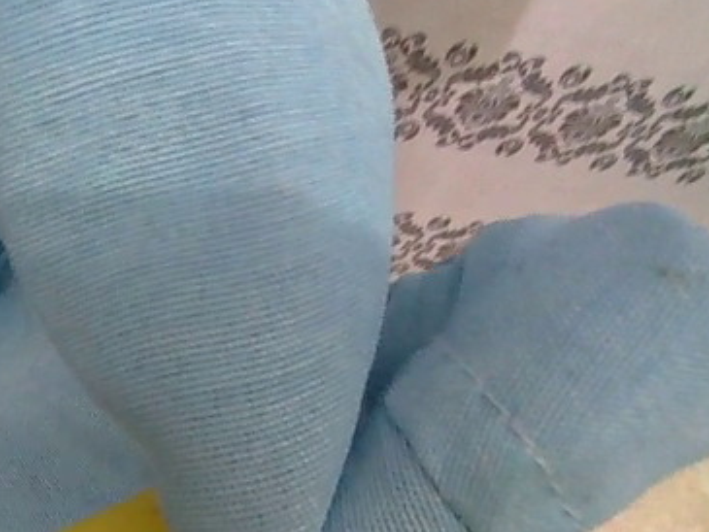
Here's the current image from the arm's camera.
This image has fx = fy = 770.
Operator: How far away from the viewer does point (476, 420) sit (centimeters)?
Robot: 6.3 centimeters
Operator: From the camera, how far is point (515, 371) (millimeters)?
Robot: 64 millimeters
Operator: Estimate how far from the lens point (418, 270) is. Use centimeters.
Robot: 52.3 centimeters
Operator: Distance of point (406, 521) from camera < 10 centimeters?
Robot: yes
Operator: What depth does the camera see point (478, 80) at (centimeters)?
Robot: 35.9 centimeters
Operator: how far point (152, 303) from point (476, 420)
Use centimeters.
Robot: 2.7 centimeters
